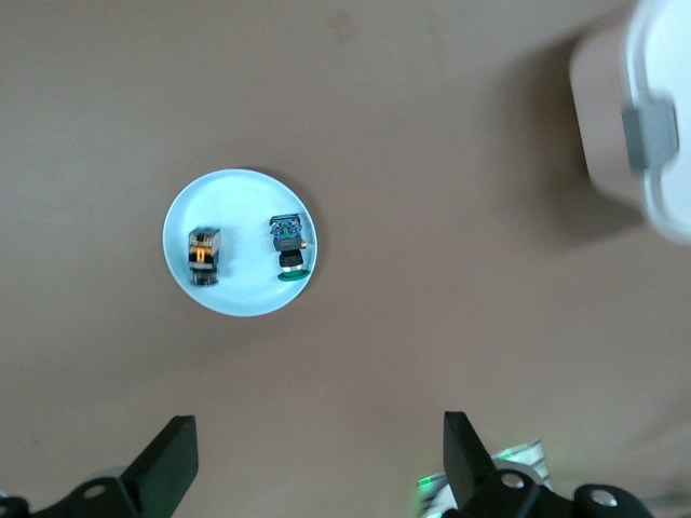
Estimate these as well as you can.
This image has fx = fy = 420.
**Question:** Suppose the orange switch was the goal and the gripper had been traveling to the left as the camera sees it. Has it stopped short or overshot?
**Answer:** Stopped short

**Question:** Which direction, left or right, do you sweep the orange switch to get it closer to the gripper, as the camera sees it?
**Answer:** Right

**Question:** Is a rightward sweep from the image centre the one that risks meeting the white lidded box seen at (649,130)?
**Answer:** Yes

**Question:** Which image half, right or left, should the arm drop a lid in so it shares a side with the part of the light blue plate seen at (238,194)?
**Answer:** Left

